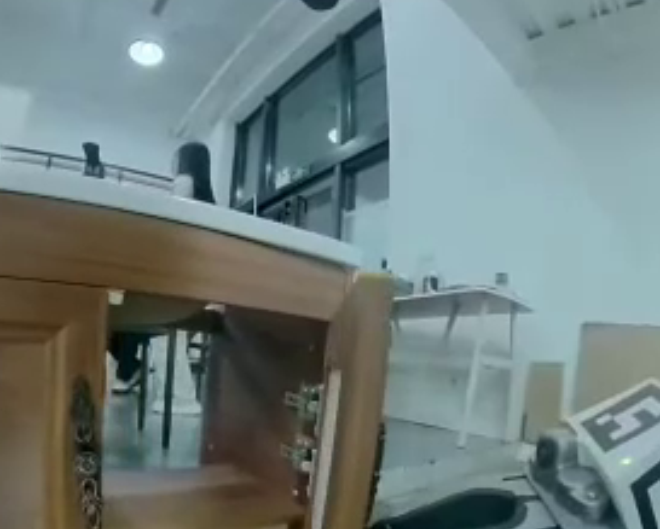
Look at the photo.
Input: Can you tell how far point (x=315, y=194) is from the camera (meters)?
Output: ~4.57 meters.
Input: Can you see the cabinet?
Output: Yes.
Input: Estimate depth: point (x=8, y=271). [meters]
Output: ~0.23 meters.
